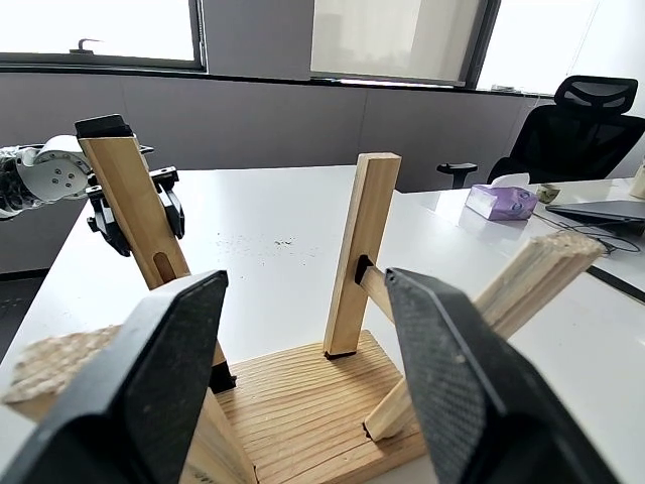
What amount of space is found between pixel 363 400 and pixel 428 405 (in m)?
0.232

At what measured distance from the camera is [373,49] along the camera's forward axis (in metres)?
1.440

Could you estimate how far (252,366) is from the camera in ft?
1.039

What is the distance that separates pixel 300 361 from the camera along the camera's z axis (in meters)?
0.324

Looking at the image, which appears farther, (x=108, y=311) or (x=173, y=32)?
(x=173, y=32)

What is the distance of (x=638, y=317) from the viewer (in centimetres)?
43.6

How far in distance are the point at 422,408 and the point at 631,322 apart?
546 millimetres

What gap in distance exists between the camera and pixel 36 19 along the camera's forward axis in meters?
1.011

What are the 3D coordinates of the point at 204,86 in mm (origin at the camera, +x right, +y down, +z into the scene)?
(-431, -659, 1171)

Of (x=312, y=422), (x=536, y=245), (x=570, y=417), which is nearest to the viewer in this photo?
(x=570, y=417)

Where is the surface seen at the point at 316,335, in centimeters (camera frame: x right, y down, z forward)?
(0.0, 9.6, 38.3)

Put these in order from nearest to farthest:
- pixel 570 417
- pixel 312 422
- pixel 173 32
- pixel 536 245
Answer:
pixel 570 417 → pixel 536 245 → pixel 312 422 → pixel 173 32

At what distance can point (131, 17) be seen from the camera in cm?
110.7

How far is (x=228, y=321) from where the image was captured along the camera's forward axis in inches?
15.58

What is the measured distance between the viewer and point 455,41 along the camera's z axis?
1.562 metres

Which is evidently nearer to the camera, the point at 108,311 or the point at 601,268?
the point at 108,311

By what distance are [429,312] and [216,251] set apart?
0.497m

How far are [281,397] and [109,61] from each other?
54.62 inches

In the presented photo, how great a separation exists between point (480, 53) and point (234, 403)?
79.82 inches

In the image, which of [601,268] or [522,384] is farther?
[601,268]

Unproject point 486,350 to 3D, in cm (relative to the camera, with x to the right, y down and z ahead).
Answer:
(3.3, 1.8, 6.0)

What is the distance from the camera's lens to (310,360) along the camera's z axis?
1.068 ft

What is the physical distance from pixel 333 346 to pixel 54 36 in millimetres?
1480
